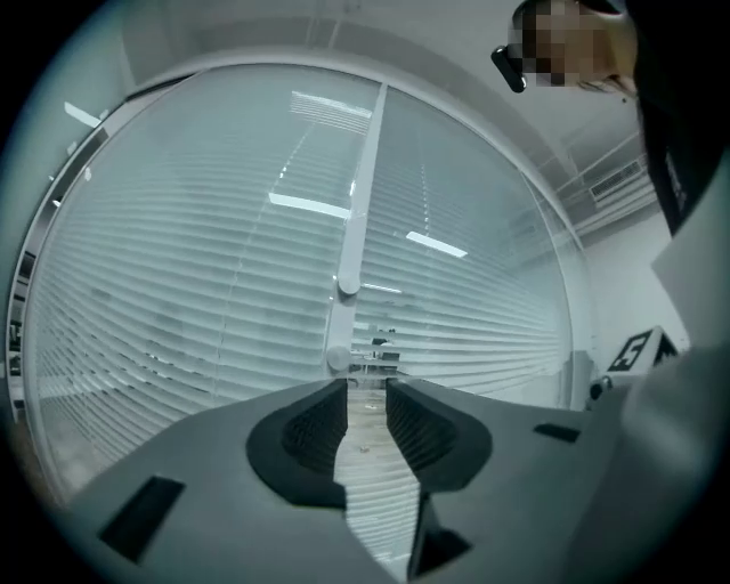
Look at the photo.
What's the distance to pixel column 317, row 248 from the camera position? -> 266 mm
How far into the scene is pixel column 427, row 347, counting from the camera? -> 285 mm
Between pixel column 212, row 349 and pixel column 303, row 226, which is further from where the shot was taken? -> pixel column 303, row 226
